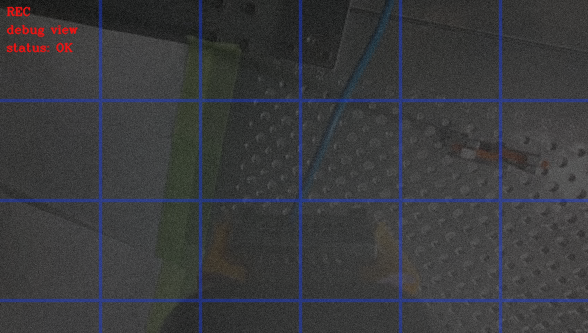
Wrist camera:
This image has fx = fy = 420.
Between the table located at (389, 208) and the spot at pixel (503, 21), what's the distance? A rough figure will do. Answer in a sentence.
A string stretched from the table located at (389, 208) to the spot at pixel (503, 21) would measure 17 cm.
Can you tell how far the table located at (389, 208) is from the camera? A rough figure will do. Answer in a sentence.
The camera's distance to the table located at (389, 208) comes out to 36 cm.
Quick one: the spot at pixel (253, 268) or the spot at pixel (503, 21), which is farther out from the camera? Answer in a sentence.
When the spot at pixel (503, 21) and the spot at pixel (253, 268) are compared by camera distance, the farther is the spot at pixel (503, 21).
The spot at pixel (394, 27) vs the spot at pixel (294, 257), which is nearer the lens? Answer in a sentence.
From the camera's viewpoint, the closer of the spot at pixel (394, 27) and the spot at pixel (294, 257) is the spot at pixel (294, 257).
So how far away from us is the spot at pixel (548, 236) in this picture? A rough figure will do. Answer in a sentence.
The spot at pixel (548, 236) is at a depth of 33 cm.
